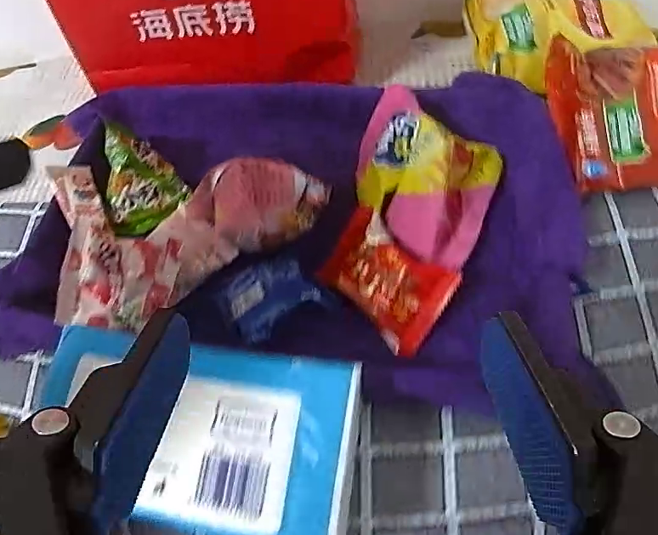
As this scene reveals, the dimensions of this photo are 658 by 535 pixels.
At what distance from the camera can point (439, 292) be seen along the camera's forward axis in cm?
27.5

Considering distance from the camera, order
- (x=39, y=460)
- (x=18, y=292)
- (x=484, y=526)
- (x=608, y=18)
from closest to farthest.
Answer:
(x=39, y=460)
(x=484, y=526)
(x=18, y=292)
(x=608, y=18)

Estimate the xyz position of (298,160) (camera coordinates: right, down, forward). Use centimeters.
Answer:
(-2.1, -7.5, 36.4)

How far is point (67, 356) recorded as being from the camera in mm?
243

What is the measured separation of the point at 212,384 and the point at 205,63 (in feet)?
0.823

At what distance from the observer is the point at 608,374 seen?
26.4 cm

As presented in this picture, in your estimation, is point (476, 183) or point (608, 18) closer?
point (476, 183)

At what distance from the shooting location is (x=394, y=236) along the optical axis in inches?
11.39

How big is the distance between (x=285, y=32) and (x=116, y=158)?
0.147 m

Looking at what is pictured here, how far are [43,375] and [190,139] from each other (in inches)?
8.14

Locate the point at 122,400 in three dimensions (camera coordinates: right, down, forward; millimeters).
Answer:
(-36, 24, 85)

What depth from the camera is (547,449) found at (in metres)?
0.080

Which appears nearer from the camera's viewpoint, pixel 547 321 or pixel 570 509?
pixel 570 509

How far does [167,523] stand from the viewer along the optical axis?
202 mm

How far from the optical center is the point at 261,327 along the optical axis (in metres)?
0.286

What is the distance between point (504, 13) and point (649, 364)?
281mm

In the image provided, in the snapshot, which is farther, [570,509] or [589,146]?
[589,146]

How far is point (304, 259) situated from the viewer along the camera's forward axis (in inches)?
12.74

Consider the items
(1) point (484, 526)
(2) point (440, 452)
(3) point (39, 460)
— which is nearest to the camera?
(3) point (39, 460)

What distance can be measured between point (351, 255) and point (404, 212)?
0.038 metres

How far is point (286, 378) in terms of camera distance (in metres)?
0.228

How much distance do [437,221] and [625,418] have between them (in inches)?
8.58

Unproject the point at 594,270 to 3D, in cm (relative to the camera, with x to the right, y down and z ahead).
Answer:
(16.5, 0.7, 29.7)
